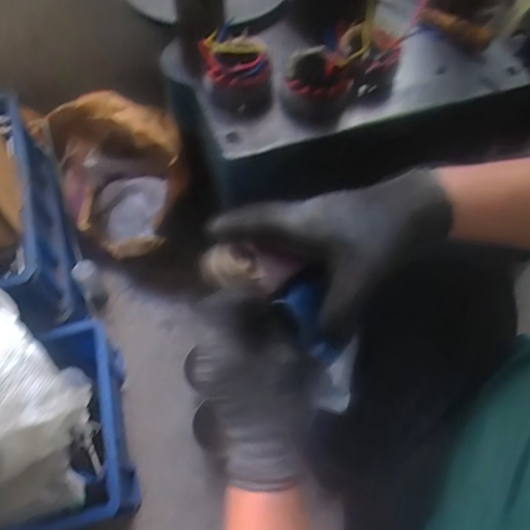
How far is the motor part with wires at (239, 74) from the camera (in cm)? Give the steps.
Edges: (228, 23), (228, 111)
Physical size ≈ 11.0 cm
Apparent size = 111 - 23 = 88 px
Focal length ≈ 420 px
Distance from the camera = focal length * physical size / apparent size = 420 * 11.0 / 88 = 52.5 cm
